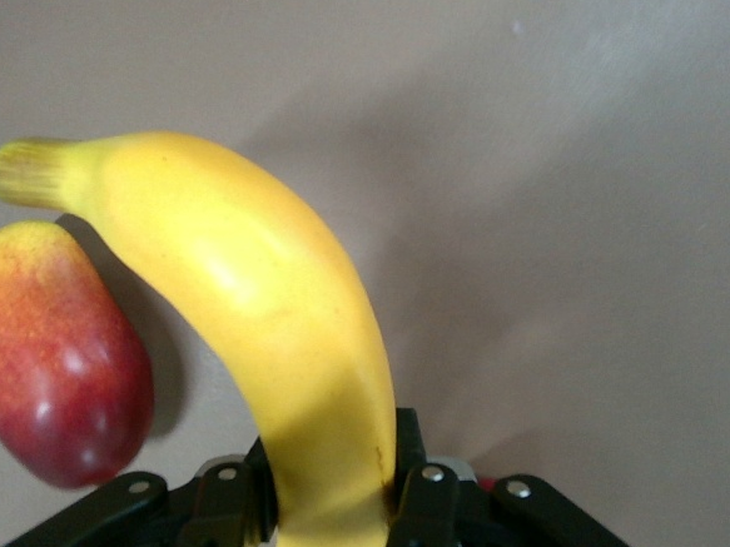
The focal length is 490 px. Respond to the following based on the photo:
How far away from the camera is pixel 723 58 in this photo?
0.685ft

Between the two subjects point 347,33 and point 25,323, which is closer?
point 25,323

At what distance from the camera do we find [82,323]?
0.666 feet

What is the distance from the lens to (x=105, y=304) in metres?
0.217

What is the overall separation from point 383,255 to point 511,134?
81 millimetres

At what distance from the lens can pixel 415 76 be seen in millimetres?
221

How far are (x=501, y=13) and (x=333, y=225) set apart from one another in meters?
0.123

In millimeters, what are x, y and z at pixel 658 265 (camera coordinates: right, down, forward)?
(136, -4, 221)

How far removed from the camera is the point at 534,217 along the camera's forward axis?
0.732 ft

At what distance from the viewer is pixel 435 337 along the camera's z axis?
0.764 ft

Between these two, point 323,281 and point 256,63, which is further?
point 256,63

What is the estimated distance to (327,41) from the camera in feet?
0.730

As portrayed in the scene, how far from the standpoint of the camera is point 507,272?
227mm

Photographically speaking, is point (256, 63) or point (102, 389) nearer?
point (102, 389)

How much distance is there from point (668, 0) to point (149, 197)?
0.760ft

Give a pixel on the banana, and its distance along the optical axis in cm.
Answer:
(258, 302), 10.3 cm

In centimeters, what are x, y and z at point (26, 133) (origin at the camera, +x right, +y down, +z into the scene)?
(-16.7, -6.9, 24.0)

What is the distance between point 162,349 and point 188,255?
0.162 metres
